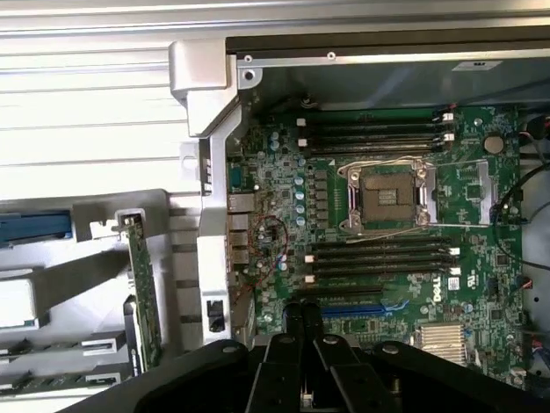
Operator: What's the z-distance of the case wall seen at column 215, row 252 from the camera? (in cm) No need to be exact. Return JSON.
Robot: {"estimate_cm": 21}
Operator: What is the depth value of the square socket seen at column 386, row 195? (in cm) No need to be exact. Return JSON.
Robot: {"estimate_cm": 36}
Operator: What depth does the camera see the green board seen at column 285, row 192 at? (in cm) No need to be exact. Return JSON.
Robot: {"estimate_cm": 36}
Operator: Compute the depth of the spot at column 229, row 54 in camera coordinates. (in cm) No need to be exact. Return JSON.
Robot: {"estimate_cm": 21}
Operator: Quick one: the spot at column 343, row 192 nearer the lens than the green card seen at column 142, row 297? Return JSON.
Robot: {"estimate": false}
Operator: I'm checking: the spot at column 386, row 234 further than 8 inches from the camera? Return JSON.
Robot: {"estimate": true}
